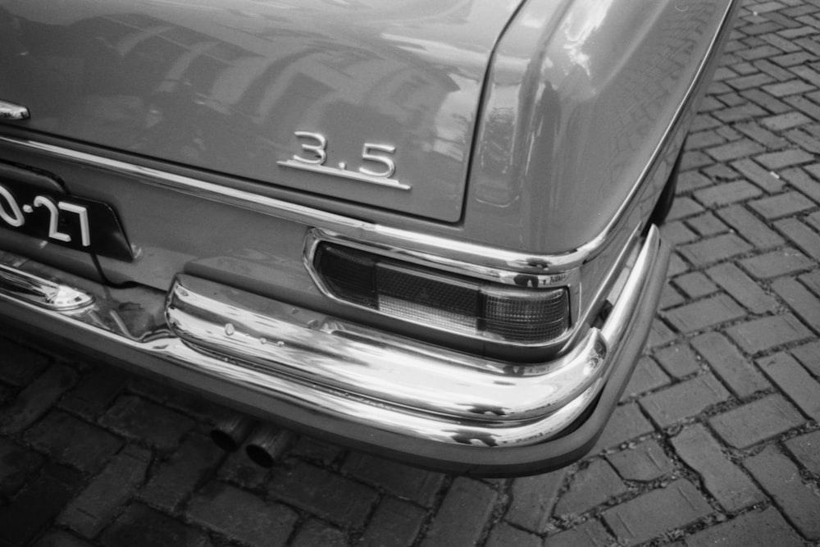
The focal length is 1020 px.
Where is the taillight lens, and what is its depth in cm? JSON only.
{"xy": [442, 297], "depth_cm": 131.4}
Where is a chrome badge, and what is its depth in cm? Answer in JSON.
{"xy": [363, 174], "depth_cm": 126.5}
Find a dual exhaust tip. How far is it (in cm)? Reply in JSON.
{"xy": [252, 439], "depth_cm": 161.3}
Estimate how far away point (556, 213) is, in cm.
124.1
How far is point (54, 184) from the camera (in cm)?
147.8
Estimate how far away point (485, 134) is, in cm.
120.7
